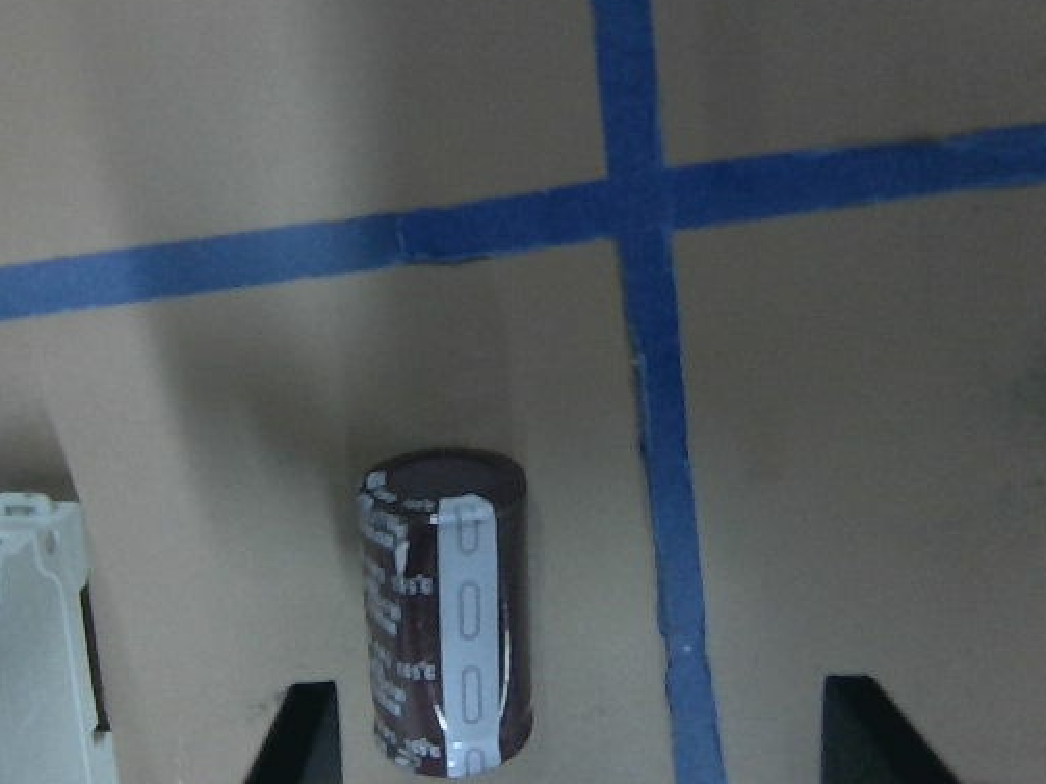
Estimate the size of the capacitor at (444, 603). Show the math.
Real size ≈ 5.8 cm
Edges: (440, 450), (449, 776)
Size in pixels = √((449 − 440)² + (776 − 450)²) = 326 px
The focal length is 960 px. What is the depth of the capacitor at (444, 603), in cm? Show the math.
Depth = focal length × real size / size in pixels = 960 × 5.8 / 326 = 17.1 cm
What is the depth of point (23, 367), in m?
0.181
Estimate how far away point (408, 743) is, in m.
0.171
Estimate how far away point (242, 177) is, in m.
0.170
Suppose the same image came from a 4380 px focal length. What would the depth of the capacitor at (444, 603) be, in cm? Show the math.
Depth = focal length × real size / size in pixels = 4380 × 5.8 / 326 = 77.9 cm
